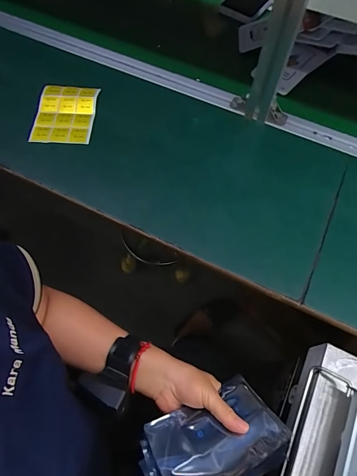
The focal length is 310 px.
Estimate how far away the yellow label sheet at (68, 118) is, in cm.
55.7
